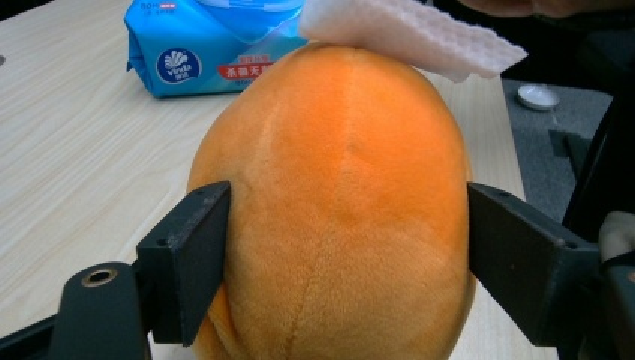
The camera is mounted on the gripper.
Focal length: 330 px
> depth from camera for point (92, 56)
About 34.2 cm.
> Based on this photo, what's the distance between point (430, 15) and point (530, 288)?
About 8.1 cm.
> What depth does the camera see point (122, 71) at?
About 32.1 cm.
> Taking 5 cm as the threshold, is point (530, 288) beyond it from the camera? (Y/N)
Y.
> Who's closer to the camera, point (93, 185) or point (271, 333)?
Point (271, 333).
> Is point (250, 77) nearer to the camera than point (430, 15), or the other way round?
Point (430, 15).
